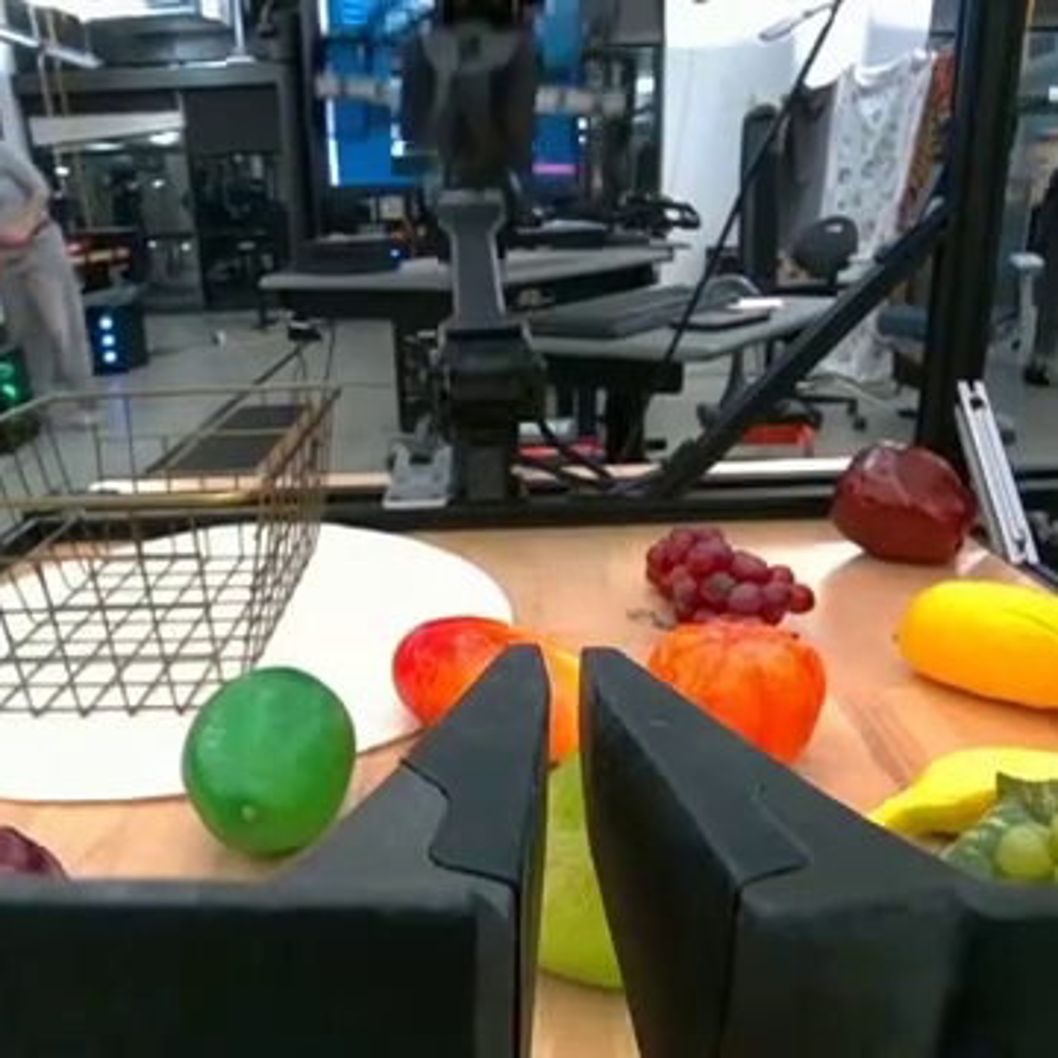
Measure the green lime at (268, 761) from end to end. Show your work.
True span ≈ 7.4 cm
Opposite edges: (268, 668), (268, 853)
Apparent span = 853 − 668 = 185 px
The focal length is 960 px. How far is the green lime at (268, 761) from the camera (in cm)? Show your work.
Distance from the camera = focal length × true span / apparent span = 960 × 7.4 / 185 = 38.4 cm
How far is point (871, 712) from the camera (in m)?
0.468
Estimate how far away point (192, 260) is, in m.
5.465
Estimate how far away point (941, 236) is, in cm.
70.0
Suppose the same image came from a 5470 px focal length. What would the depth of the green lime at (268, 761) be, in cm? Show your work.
Distance from the camera = focal length × true span / apparent span = 5470 × 7.4 / 185 = 218.8 cm
